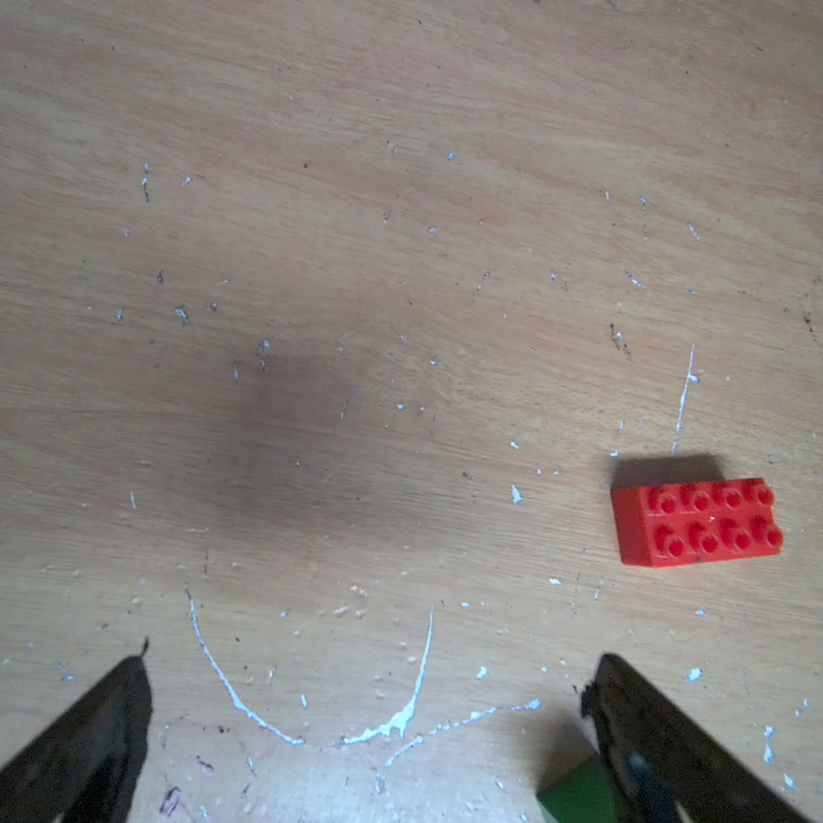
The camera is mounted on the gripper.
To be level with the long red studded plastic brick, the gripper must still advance 9.6 centimeters.
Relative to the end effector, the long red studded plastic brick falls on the right.
